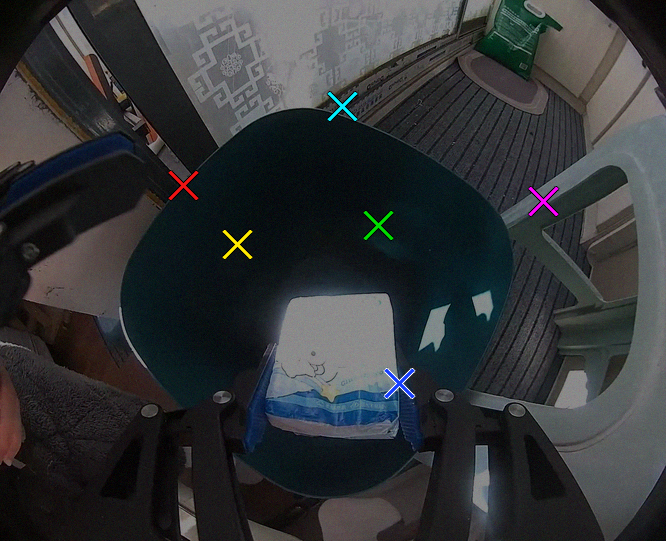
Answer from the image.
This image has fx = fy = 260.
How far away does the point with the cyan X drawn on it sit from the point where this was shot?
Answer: I'd say 38.2 centimetres.
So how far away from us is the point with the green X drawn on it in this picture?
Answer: Looks like 26.1 centimetres.
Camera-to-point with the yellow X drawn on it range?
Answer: Its depth is about 24.8 centimetres.
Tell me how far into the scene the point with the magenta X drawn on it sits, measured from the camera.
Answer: I'd estimate 16.6 centimetres.
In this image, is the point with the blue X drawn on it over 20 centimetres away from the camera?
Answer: No
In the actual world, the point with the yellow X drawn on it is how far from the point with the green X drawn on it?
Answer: Somewhere around 14.7 centimetres.
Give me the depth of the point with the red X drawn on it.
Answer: Estimated at 15.0 centimetres.
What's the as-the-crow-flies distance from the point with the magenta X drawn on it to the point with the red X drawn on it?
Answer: My estimate is 29.9 centimetres.
